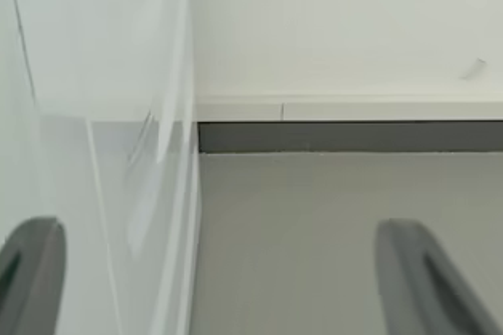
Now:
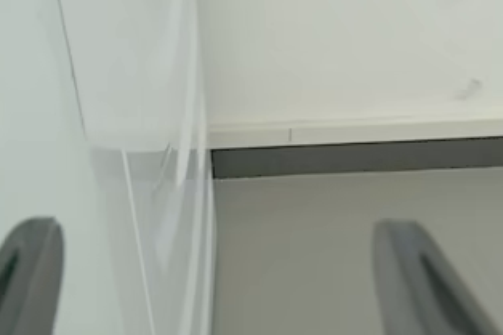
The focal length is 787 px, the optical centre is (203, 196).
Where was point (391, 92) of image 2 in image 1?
[391, 68]
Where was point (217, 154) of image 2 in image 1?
[203, 128]
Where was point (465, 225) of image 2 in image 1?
[463, 213]
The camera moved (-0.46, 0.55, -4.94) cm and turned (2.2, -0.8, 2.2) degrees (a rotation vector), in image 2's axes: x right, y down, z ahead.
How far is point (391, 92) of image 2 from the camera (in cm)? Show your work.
Match in image 1: (391, 68)
Lens distortion: small
Without the rotation = (391, 68) rotated by (-2.2, 0.8, -2.2) degrees = (397, 91)
Disparity in x = 397 - 391 = 6 px, too small to triangulate
Depth by eye ≈ 91.8 cm
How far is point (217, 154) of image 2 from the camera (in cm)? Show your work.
Match in image 1: (203, 128)
Lens distortion: small
Without the rotation = (203, 128) rotated by (-2.2, 0.8, -2.2) degrees = (212, 158)
Disparity in x = 212 - 217 = -5 px, too small to triangulate
Depth by eye ≈ 98.0 cm
